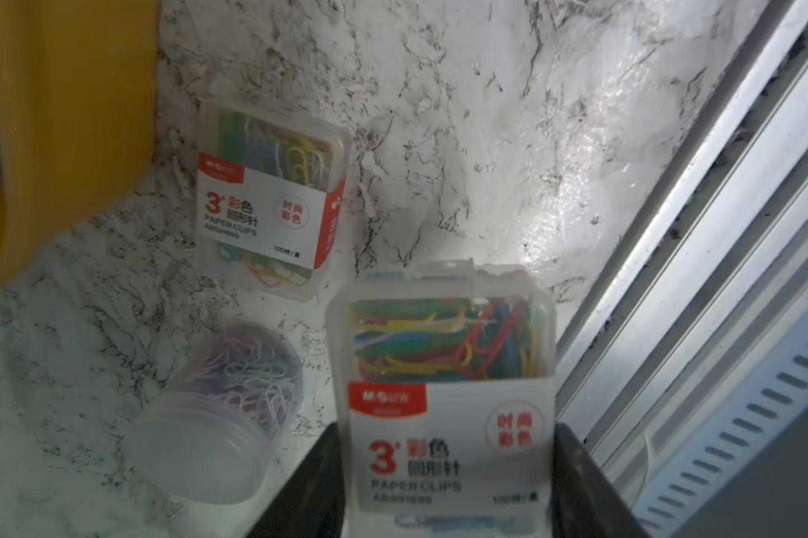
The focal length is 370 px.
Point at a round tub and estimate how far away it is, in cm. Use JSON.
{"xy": [230, 410], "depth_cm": 16.6}
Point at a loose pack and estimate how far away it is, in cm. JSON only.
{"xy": [270, 200], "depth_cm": 14.0}
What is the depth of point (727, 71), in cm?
13.8
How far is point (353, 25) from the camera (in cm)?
13.8
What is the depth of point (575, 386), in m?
0.200
